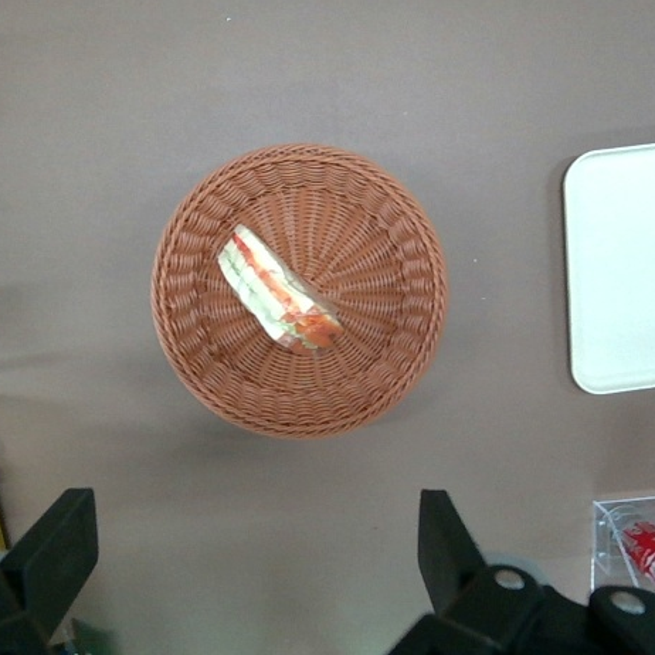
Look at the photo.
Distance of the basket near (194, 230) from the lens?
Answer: 552mm
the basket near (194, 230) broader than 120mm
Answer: yes
